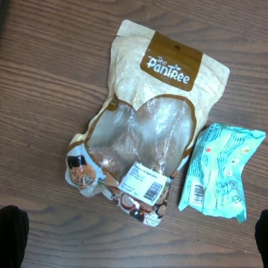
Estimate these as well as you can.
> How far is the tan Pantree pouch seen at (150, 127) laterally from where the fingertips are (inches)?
About 0.5 in to the right, I think.
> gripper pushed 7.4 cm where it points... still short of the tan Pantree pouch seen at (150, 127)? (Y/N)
Y.
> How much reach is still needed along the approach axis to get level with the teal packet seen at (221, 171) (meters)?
About 0.174 m, forward only.
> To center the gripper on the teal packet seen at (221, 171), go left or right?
Right, as far as I can tell.
